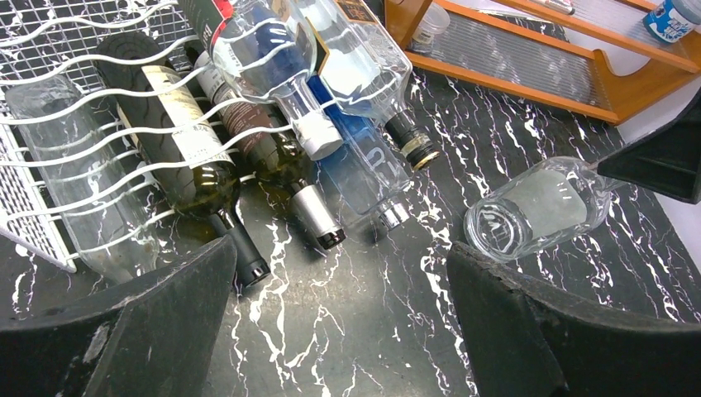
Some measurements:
If a bug swapped left and right in a detector, which object would it wrongly call the right one, the black cap at pixel [415, 144] or the dark bottle at pixel [274, 153]?
[1] the black cap [2] the dark bottle
[2]
Suppose the dark bottle at pixel [274, 153] gets towed away from the black cap at pixel [415, 144]. Which side of the dark bottle at pixel [274, 153] is at the front, left or right?
[1] left [2] right
[1]
